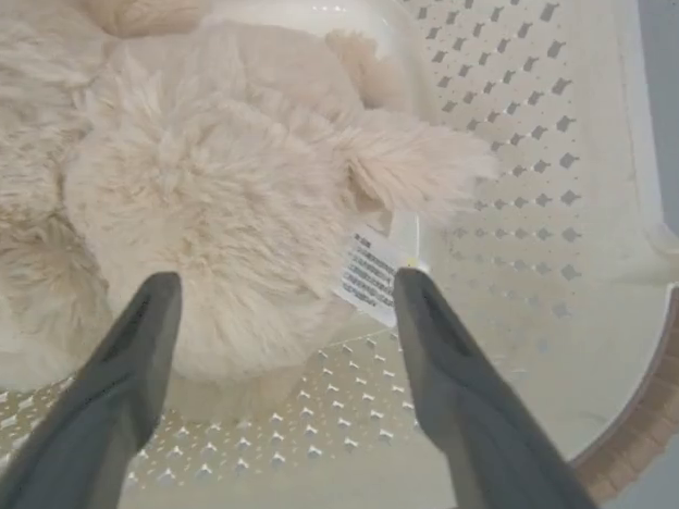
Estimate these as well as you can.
Distance of the plush laundry at <180, 169> from the lens in centimeters? Spell it out.
fifteen centimetres
Where in the image can you see the thin tag?
<366, 273>
Is the perforated plastic laundry basket at <530, 92> farther from the camera than the point at <217, 245>? Reply YES or NO.
YES
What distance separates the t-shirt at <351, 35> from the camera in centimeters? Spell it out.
not in frame
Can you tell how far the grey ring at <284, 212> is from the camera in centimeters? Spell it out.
no grey ring in view
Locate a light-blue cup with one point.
not in view
